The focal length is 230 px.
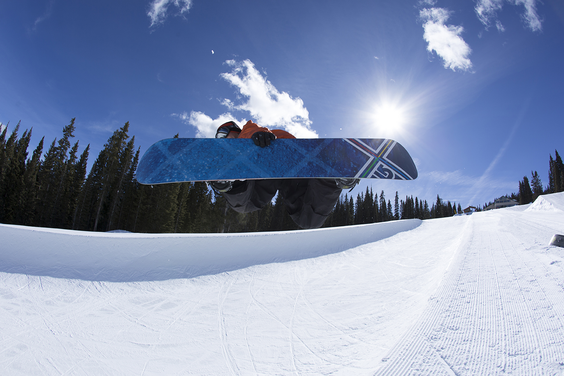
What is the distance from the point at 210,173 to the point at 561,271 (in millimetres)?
3399

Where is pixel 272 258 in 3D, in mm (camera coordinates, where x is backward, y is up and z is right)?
(-3562, -1115, -156)

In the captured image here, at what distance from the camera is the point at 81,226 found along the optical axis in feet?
77.8

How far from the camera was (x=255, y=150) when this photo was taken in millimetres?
3359

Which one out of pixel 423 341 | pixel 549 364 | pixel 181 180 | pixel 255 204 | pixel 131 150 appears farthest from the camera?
pixel 131 150

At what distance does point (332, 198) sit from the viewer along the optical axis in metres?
3.81

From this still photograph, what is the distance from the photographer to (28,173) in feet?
80.9

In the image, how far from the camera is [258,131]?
10.9 ft

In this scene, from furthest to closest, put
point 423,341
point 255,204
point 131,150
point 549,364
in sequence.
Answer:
point 131,150, point 255,204, point 423,341, point 549,364

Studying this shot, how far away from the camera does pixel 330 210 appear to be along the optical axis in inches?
156

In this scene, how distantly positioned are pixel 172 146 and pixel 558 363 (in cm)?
390

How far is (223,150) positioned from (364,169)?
2137 millimetres

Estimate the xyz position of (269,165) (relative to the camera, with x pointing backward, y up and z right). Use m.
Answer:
(-3.31, 0.34, -0.19)

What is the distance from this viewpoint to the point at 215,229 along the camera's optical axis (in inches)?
894

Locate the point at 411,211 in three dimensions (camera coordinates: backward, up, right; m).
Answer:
(-60.19, -6.35, 34.51)

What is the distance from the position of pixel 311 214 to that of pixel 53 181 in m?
31.6

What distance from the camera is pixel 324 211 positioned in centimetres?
400

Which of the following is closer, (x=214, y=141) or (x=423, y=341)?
(x=423, y=341)

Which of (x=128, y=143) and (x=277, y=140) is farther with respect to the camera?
(x=128, y=143)

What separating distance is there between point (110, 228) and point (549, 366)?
27.2 metres

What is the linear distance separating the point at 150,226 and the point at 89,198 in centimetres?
787

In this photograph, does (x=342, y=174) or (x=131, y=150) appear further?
(x=131, y=150)

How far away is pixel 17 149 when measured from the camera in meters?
28.3
